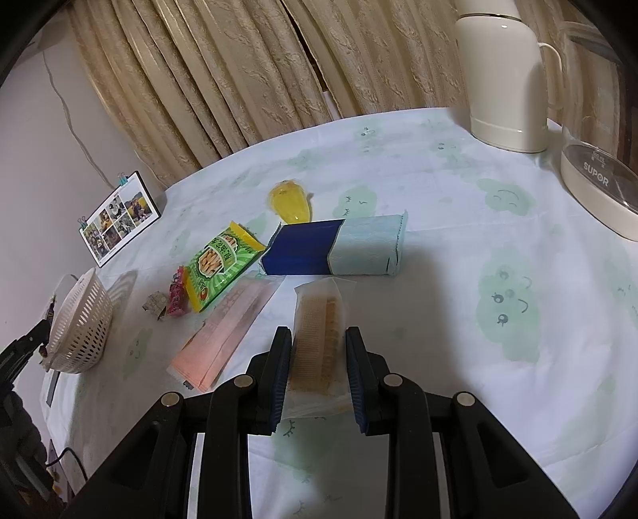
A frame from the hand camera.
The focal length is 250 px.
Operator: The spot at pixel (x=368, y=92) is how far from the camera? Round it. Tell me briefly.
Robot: I'd estimate 60 cm.
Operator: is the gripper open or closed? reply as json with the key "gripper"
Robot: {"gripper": "open"}
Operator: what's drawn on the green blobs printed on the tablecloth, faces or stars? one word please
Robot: faces
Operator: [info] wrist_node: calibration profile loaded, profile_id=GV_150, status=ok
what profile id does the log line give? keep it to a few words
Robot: profile id GV_150
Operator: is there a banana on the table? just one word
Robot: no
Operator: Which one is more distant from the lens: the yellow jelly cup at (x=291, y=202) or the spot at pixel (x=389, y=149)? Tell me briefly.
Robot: the spot at pixel (x=389, y=149)
